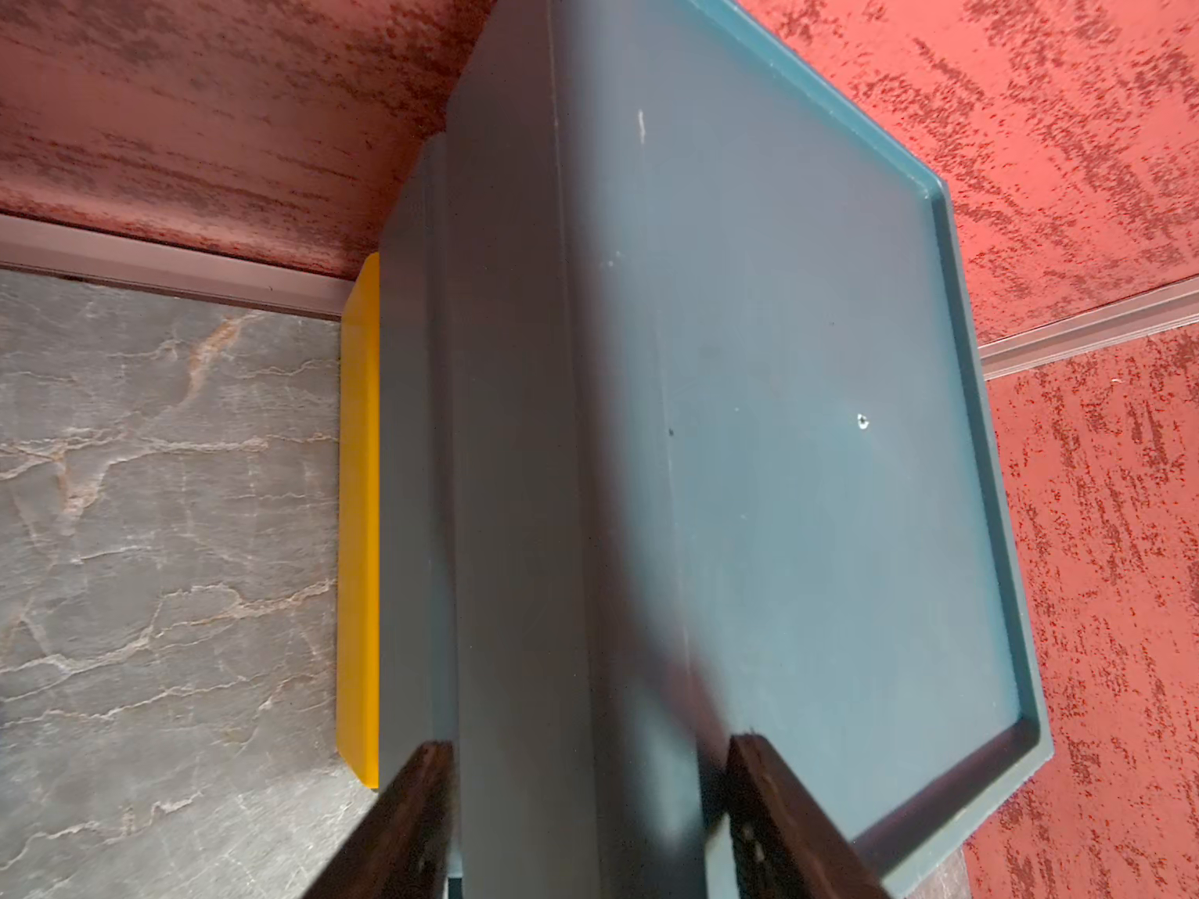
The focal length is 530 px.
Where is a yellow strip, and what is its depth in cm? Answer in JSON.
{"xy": [359, 318], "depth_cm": 24.0}
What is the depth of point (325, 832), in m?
0.24
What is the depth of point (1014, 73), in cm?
21.7
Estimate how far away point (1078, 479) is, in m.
0.56
